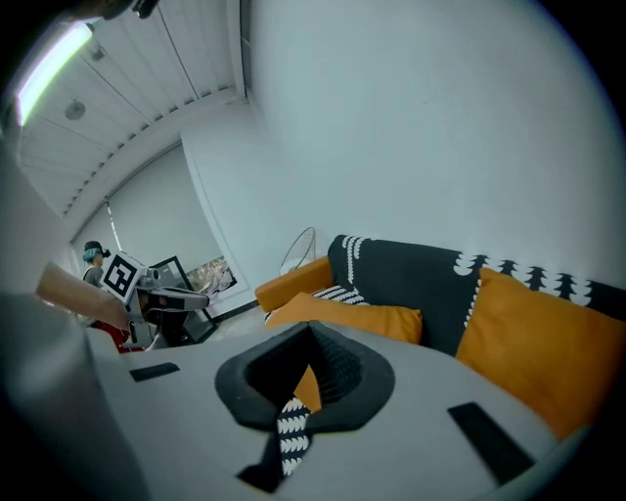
Along the camera's viewing axis, the point at (375, 134) is 37 cm out.
The point at (401, 181) sits 37 cm from the camera.
The estimated distance from the point at (375, 134) to the point at (248, 253) is 167 cm.
The actual distance between the point at (272, 231) and the point at (401, 181) is close to 150 cm.
From the lens, the point at (247, 322) is about 147 cm away.
